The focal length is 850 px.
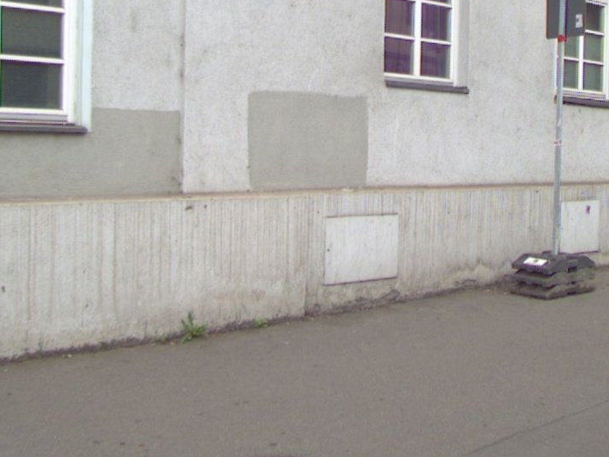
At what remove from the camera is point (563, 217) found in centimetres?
880

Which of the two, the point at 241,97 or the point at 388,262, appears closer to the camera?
the point at 241,97

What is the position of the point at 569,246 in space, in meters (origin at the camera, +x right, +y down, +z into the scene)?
(2.75, 0.18, 8.84)

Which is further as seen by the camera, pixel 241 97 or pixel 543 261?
pixel 543 261

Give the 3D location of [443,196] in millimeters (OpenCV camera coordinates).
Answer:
(1243, -283, 7586)

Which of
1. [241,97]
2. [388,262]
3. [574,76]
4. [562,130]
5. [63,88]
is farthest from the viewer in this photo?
[574,76]

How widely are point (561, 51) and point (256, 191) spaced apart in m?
4.03

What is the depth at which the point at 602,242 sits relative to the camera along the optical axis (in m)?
9.26

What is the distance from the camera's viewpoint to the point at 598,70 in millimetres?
9458

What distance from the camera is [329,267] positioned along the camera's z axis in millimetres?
6821

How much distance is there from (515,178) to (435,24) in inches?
65.9

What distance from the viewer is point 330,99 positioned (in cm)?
681

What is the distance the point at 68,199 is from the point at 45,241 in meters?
0.28

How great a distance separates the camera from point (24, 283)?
5224 mm

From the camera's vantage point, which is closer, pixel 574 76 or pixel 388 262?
pixel 388 262

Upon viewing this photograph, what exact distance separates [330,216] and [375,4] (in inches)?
71.1

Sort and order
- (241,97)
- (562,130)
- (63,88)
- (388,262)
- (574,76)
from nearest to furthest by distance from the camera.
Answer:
1. (63,88)
2. (241,97)
3. (388,262)
4. (562,130)
5. (574,76)

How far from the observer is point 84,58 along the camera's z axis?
18.3 ft

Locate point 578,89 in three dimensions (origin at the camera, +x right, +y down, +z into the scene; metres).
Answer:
(2.99, -1.46, 9.17)

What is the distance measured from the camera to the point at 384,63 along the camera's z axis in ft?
23.6

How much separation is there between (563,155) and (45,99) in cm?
557

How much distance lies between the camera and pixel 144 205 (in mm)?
5706

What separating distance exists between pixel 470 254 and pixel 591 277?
116 cm
